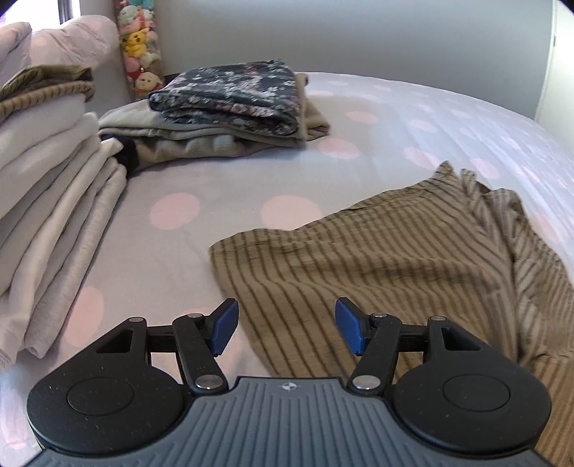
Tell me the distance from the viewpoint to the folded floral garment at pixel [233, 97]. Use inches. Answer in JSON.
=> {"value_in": 13.2}
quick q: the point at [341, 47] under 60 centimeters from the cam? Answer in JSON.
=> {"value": false}
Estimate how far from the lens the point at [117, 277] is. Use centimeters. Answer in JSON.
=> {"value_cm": 24.5}
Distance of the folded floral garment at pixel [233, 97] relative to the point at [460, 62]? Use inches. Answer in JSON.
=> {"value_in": 71.3}
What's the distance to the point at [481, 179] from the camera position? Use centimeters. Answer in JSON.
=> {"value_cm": 36.9}
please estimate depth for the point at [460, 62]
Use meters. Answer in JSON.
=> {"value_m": 1.230}
